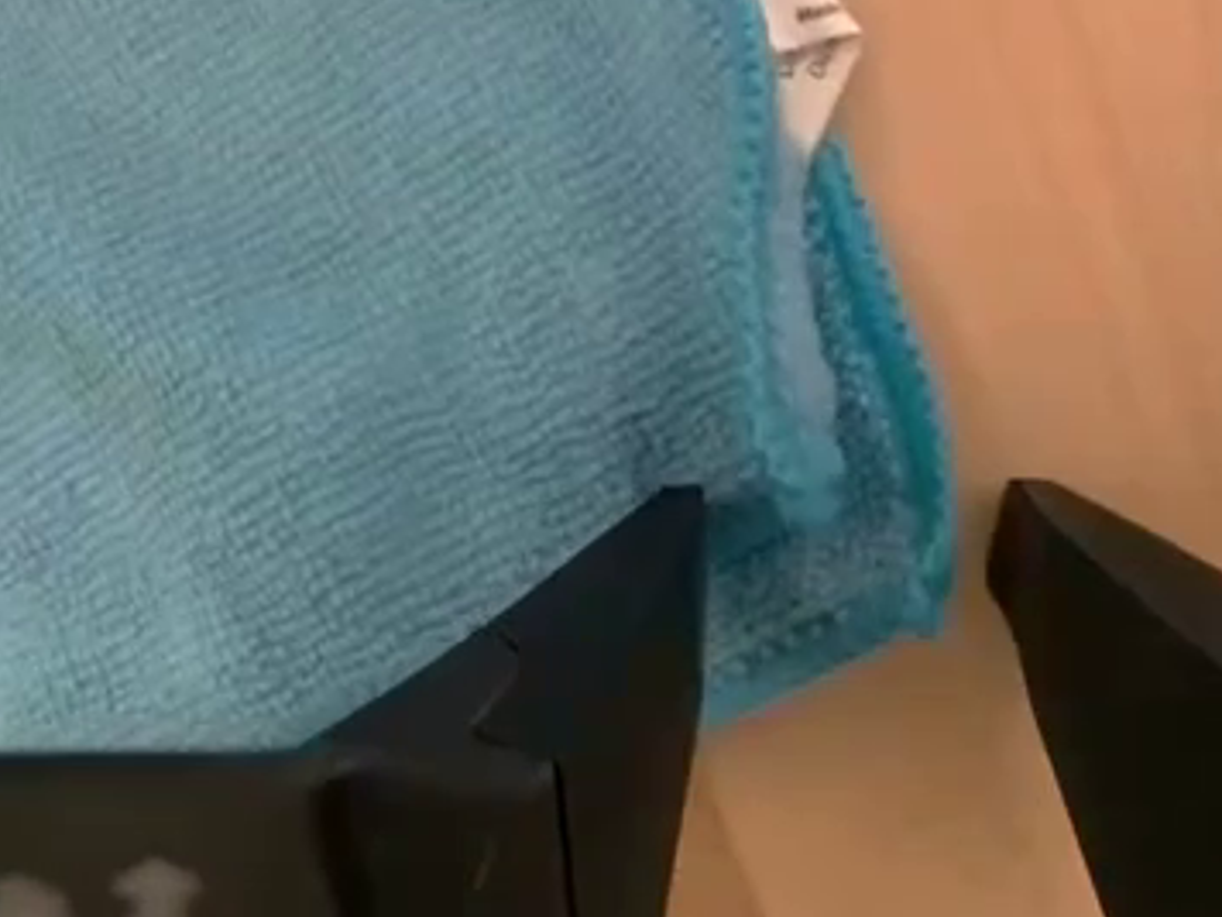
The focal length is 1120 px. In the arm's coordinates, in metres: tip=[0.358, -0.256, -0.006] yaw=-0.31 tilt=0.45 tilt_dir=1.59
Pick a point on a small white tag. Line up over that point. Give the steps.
Small white tag: pixel (791, 12)
Spot straight below the gripper: (850, 532)
Offset right in the image ≈ -0.005 m
Offset up in the image ≈ 0.051 m
Image right, in the arm's axes = (cos(yaw), sin(yaw)) = (cos(-0.31), sin(-0.31)) = (0.952, -0.305)
Image up, in the arm's axes = (-sin(yaw), cos(yaw)) = (0.305, 0.952)
Move = offset right × image right + offset up × image up = -0.005 × (0.952, -0.305) + 0.051 × (0.305, 0.952) = (0.011, 0.050) m
Goal = tip + move = (0.358, -0.256) + (0.011, 0.050) = (0.369, -0.206) m
Length of the move = √(0.011² + 0.050²) = 0.051 m
Lined up already (within 0.02 m)? 0.051 ≥ 0.02, so no
